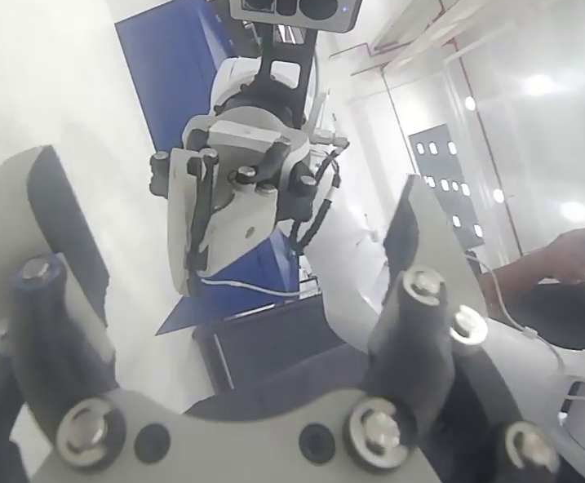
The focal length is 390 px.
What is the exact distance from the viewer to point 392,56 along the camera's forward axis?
720.7 centimetres

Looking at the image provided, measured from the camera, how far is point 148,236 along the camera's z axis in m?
0.537

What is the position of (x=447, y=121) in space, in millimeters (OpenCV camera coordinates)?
(2821, -2160, 7176)

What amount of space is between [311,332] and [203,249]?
7.309 ft

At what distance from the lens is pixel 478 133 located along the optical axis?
263.38 inches

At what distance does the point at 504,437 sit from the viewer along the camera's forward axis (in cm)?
8.2

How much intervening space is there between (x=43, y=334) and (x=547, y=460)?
0.096m

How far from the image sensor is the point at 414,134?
23.884ft

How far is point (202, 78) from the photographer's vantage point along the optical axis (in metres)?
0.700

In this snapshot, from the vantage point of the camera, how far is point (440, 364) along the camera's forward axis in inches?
3.22

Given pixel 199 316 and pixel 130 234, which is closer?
pixel 130 234

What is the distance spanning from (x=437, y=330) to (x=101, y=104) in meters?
0.538

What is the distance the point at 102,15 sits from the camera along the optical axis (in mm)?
554

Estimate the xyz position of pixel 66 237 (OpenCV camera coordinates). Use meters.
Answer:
(-0.054, 0.000, 0.089)

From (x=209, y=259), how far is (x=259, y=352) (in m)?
2.352

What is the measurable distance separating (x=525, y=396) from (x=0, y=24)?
68.1 centimetres

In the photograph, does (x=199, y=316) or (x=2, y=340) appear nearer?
(x=2, y=340)

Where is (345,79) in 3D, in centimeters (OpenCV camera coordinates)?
(103.7, -305.5, 721.1)

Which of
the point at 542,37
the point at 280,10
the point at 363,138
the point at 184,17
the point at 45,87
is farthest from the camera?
the point at 363,138

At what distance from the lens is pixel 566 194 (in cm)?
547.8

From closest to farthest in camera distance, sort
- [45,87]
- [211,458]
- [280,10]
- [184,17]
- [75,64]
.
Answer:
[211,458]
[280,10]
[45,87]
[75,64]
[184,17]

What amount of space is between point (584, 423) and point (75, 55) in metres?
0.732

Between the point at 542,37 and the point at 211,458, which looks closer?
the point at 211,458
